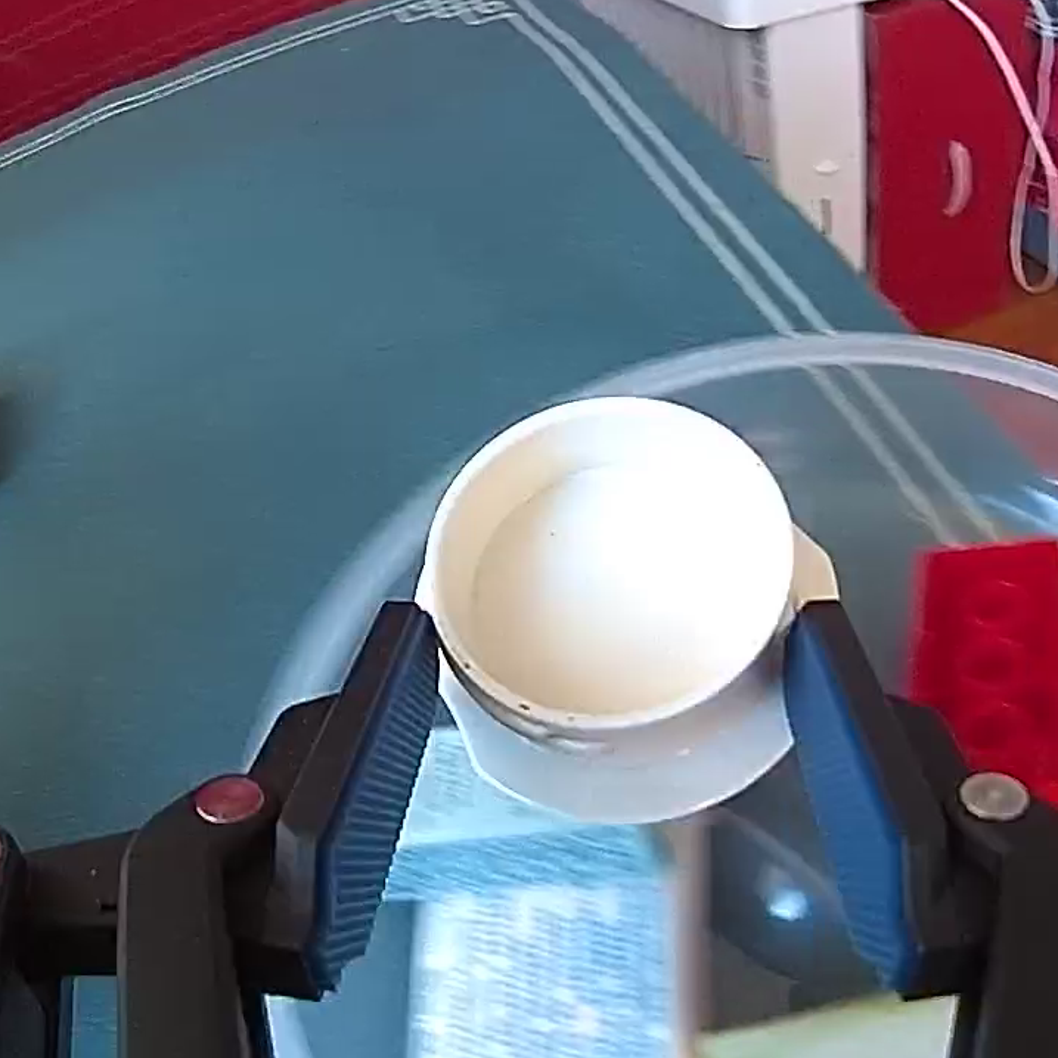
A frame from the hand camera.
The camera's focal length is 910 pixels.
Sweeping the red brick at column 1001, row 652 closer to the round white jar at column 611, row 567: fingers go on which side of the red brick at column 1001, row 652, left or right, in the camera view? Format: JSON
Answer:
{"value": "right"}
If x increases rightward in the image, is the image x of the round white jar at column 611, row 567 minus the image x of the red brick at column 1001, row 652 negative or positive? Format: JSON
Answer:
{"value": "negative"}
